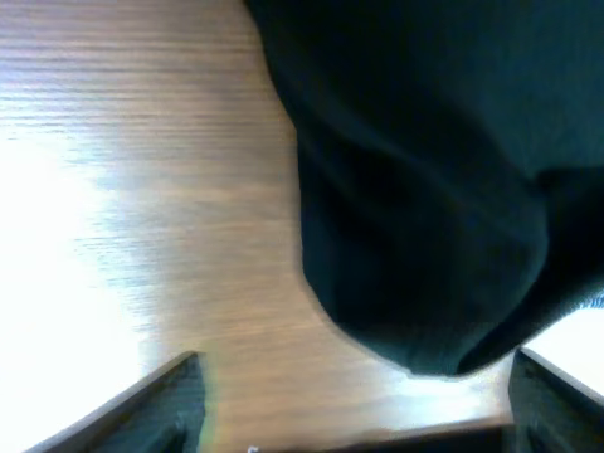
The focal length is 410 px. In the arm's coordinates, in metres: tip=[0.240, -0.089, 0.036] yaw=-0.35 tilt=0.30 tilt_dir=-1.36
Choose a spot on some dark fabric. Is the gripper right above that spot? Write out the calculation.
Dark fabric: at (530, 137)
Where the gripper would land: (335, 248)
Offset right in the image: about 0.055 m
Offset up in the image: about 0.034 m
Image right, in the arm's axes = (cos(yaw), sin(yaw)) = (cos(-0.35), sin(-0.35)) = (0.939, -0.343)
Image up, in the arm's axes = (-sin(yaw), cos(yaw)) = (0.343, 0.939)
Move = offset right * image right + offset up * image up = 0.055 * (0.939, -0.343) + 0.034 * (0.343, 0.939) = (0.063, 0.013) m
Goal = tip + move = (0.240, -0.089) + (0.063, 0.013) = (0.303, -0.076) m
Length of the move = sqrt(0.063^2 + 0.013^2) = 0.064 m
Lined up (within 0.02 m)? 0.064 >= 0.02, so no
